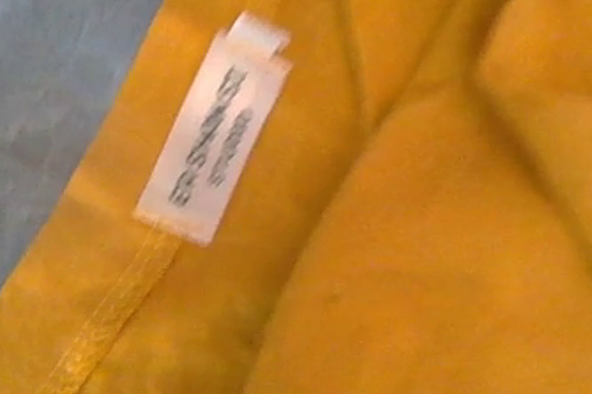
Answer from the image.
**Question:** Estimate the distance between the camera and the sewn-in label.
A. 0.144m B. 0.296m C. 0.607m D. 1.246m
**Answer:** A

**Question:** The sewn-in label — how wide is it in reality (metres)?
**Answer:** 0.016m

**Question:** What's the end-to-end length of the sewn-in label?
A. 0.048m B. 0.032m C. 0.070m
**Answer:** A

